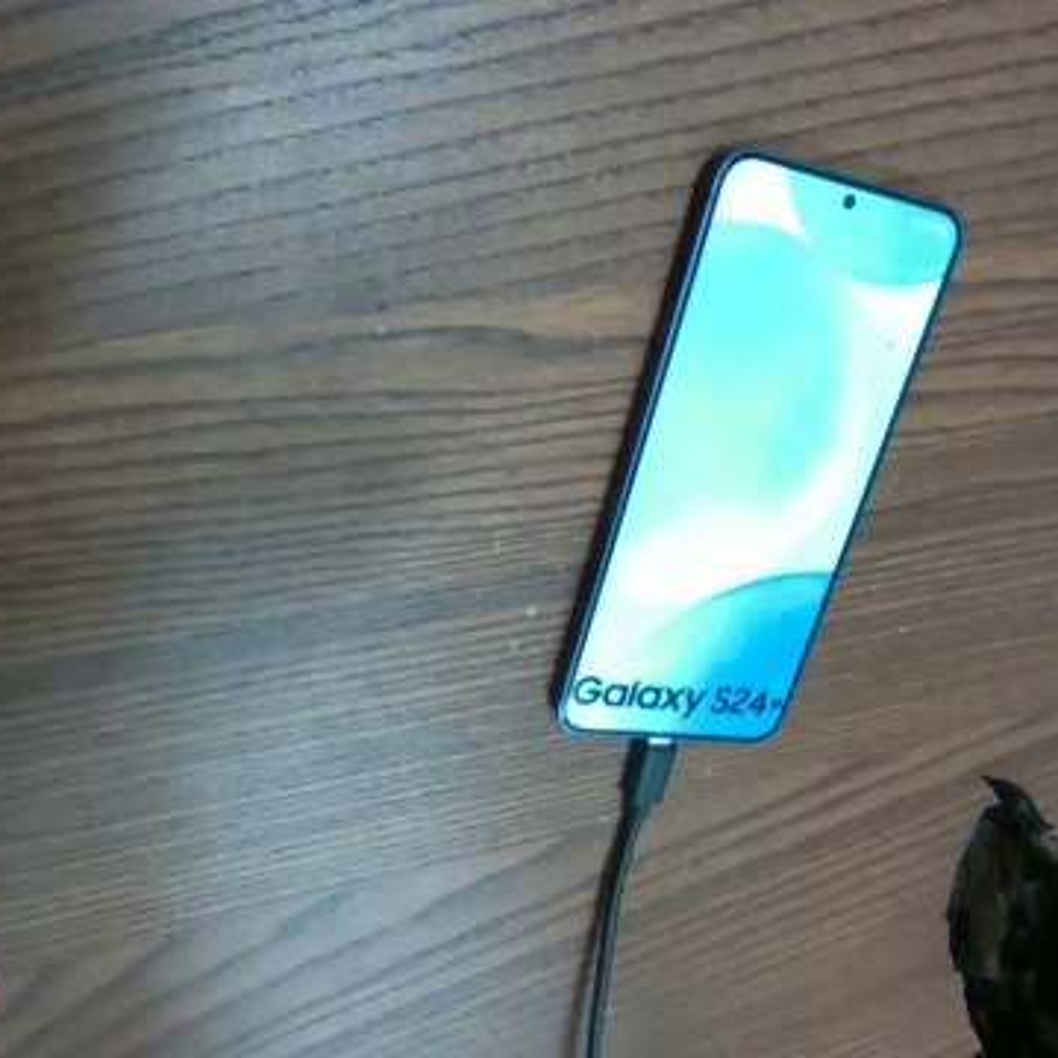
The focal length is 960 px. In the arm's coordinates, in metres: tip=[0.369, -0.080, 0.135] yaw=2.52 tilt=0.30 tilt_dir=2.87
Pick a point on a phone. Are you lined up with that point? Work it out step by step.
Phone: pixel (818, 254)
Spot straight below the gripper: (258, 468)
Offset right in the picture ≈ 0.139 m
Offset up in the picture ≈ 0.048 m
Picture right, in the arm's axes = (cos(yaw), sin(yaw)) = (cos(2.52), sin(2.52)) = (-0.813, 0.582)
Picture up, in the arm's axes = (-sin(yaw), cos(yaw)) = (-0.582, -0.813)
Move = offset right · picture right + offset up · picture up = 0.139 · (-0.813, 0.582) + 0.048 · (-0.582, -0.813) = (-0.141, 0.042) m
Goal = tip + move = (0.369, -0.080) + (-0.141, 0.042) = (0.228, -0.038) m
Length of the move = √((-0.141)² + 0.042²) = 0.147 m
Lined up (within 0.02 m)? 0.147 ≥ 0.02, so no
